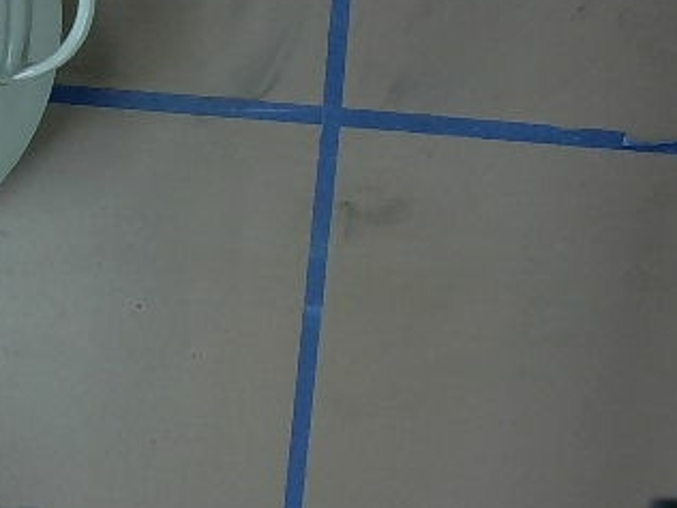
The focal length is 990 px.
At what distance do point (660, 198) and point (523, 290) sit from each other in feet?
0.283

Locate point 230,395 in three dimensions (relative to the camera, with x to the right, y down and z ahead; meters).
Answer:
(-0.059, 0.076, 0.541)

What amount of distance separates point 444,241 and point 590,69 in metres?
0.117

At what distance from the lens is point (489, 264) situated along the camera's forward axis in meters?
0.535

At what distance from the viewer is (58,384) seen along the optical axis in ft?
1.752

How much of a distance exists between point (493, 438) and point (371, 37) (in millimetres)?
225

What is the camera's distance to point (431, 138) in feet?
1.705

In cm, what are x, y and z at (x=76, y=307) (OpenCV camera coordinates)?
(-14.0, 2.9, 52.7)

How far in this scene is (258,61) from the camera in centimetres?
50.6

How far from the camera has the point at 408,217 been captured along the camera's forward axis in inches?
20.76

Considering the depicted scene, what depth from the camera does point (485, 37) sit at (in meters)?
0.511

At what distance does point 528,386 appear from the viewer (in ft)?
1.802

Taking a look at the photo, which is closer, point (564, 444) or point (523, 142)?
point (523, 142)

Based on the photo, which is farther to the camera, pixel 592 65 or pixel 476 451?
pixel 476 451

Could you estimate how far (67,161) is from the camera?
0.511 meters

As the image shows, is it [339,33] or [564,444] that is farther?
[564,444]

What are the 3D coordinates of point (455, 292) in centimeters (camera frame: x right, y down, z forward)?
(6.2, 2.0, 53.7)

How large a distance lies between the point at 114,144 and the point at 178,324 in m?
0.102

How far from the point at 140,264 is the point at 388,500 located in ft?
0.611

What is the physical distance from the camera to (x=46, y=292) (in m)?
0.524

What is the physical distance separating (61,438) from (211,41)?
229 millimetres
